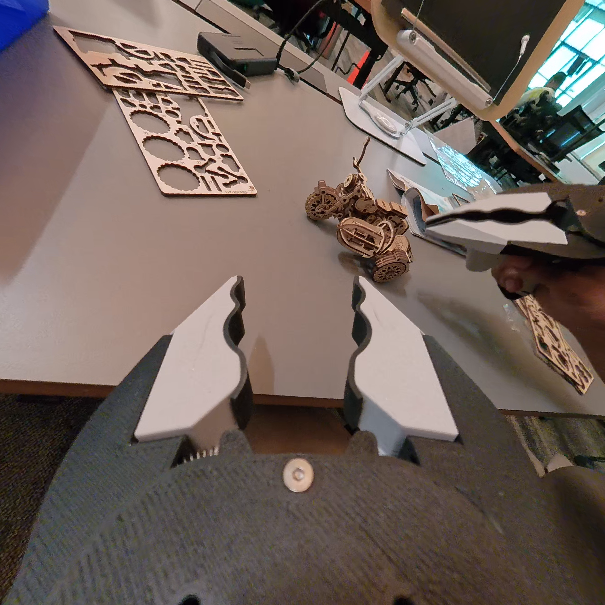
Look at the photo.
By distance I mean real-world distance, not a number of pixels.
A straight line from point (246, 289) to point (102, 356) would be 4 inches long.
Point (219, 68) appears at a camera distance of 14 inches.
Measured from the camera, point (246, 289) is 8 inches away.
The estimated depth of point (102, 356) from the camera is 5 inches.
